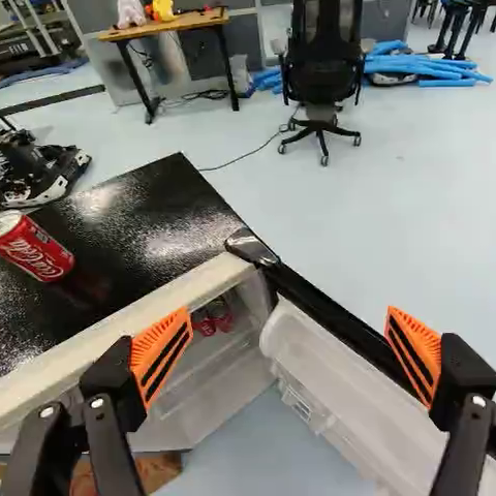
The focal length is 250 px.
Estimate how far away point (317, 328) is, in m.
0.344
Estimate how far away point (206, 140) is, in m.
2.197
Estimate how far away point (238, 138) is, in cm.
217.2
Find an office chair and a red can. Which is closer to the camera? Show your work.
Office chair: at (320, 64), depth ≈ 155.7 cm
Red can: at (28, 245), depth ≈ 32.3 cm
Compare the depths: 32.3 < 155.7
Closer: red can
